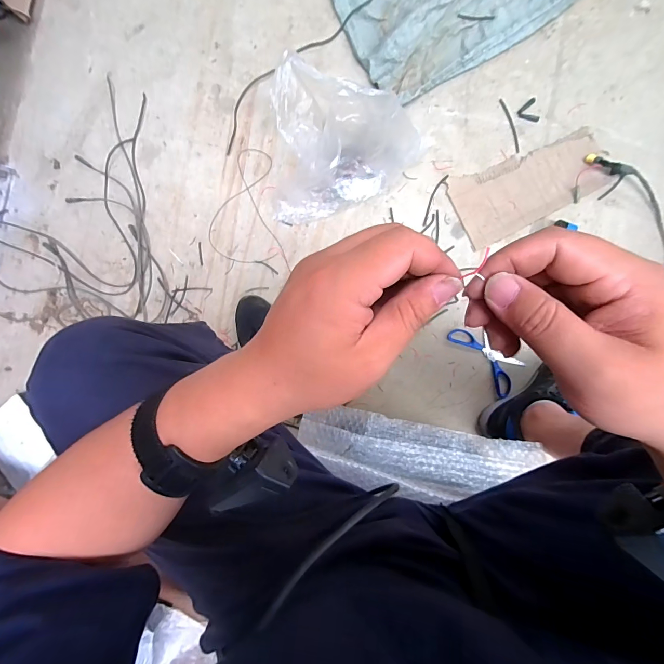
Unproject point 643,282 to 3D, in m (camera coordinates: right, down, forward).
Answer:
(0.131, -0.021, 0.145)

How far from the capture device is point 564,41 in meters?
0.699

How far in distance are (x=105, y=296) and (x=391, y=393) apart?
0.691 meters

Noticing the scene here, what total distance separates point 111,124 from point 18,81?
25.4cm

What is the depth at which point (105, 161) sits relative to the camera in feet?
2.574

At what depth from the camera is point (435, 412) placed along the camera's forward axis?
2.422ft

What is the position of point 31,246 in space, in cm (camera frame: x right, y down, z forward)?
(-70.9, -20.3, 81.1)

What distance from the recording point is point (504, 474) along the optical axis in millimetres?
497

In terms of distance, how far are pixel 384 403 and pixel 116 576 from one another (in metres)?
0.584

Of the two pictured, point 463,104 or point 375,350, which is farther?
point 463,104

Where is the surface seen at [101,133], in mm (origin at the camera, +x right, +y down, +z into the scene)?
(-526, -454, 786)

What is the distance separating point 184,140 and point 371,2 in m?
0.486

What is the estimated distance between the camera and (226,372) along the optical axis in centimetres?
19.1

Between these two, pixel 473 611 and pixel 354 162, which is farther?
pixel 354 162

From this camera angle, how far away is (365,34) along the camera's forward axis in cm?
71.2

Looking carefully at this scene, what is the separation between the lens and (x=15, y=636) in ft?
0.558

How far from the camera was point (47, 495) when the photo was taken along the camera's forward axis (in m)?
0.219

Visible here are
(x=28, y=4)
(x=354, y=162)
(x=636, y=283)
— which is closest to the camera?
(x=636, y=283)

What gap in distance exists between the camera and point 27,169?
0.807 meters

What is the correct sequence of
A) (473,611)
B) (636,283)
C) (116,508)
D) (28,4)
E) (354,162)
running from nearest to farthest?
1. (636,283)
2. (116,508)
3. (473,611)
4. (354,162)
5. (28,4)

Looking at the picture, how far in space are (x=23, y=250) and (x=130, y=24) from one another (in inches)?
22.43

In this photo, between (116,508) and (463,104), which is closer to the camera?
(116,508)

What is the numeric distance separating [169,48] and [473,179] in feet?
2.371
